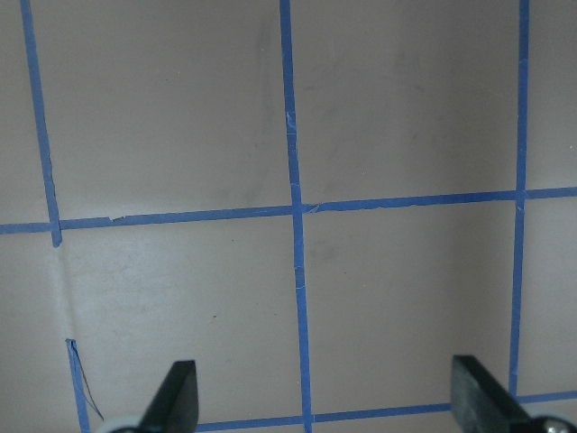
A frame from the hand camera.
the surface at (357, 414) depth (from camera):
47.8 centimetres
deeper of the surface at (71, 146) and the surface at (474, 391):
the surface at (71, 146)
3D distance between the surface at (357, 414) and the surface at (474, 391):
39.3 centimetres
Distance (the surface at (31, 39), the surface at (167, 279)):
26.6 centimetres
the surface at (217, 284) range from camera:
44.4 centimetres
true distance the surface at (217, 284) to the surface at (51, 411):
23.4 centimetres
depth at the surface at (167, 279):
44.1 centimetres
